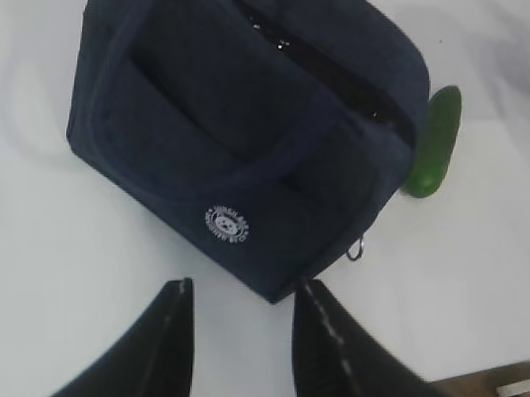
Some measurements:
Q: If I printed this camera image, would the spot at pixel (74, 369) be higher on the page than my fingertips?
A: No.
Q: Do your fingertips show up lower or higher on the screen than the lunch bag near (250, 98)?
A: Lower.
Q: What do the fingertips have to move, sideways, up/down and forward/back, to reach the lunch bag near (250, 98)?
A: 2 mm right, then 35 mm up, then 119 mm forward.
